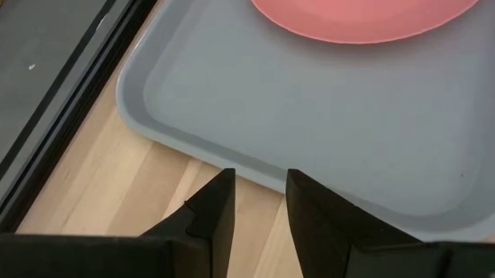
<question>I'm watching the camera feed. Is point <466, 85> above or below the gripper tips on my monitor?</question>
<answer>above</answer>
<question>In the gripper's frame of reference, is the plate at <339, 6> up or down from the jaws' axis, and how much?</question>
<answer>up by 7.9 cm</answer>
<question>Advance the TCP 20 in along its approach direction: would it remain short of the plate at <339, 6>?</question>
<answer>no</answer>
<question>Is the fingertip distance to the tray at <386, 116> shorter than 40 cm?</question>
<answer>yes</answer>
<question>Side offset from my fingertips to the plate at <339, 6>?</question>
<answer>right by 10.1 cm</answer>
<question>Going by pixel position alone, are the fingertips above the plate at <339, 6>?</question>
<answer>no</answer>
